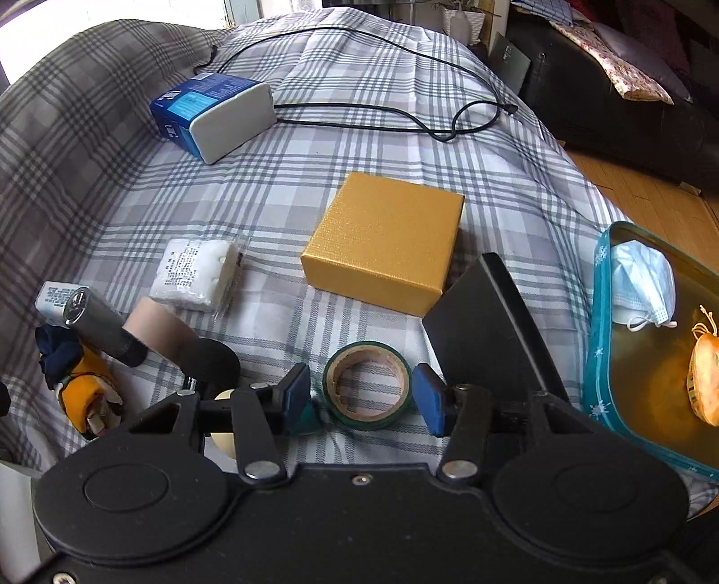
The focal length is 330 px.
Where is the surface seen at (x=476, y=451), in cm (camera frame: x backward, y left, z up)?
(-6.2, -2.4, -3.3)

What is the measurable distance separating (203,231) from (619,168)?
4.338 feet

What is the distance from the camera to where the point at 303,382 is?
0.122 metres

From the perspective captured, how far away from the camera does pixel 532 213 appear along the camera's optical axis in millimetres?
262

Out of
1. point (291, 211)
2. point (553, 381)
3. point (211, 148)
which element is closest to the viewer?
point (553, 381)

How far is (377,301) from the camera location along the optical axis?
0.212m

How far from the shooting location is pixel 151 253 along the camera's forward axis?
10.16 inches

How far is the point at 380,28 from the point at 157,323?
668 millimetres

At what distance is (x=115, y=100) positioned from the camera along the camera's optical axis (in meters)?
0.286

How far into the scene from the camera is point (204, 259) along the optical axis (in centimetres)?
21.0

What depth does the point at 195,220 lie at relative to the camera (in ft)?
0.893

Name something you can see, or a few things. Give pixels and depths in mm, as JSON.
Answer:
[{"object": "teal tin", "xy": [598, 333], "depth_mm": 192}, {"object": "pale blue face mask", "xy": [643, 283], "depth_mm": 201}, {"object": "gold box", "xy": [384, 241], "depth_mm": 201}, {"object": "green tape roll", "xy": [366, 391], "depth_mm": 189}]

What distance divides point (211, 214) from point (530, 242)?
27.1cm

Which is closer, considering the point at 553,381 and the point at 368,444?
the point at 553,381

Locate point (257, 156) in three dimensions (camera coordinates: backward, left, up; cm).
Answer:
(-31.3, 10.7, 14.1)

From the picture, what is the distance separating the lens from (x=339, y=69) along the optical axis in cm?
41.5

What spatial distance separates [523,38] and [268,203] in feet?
3.530

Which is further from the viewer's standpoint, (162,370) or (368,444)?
(162,370)
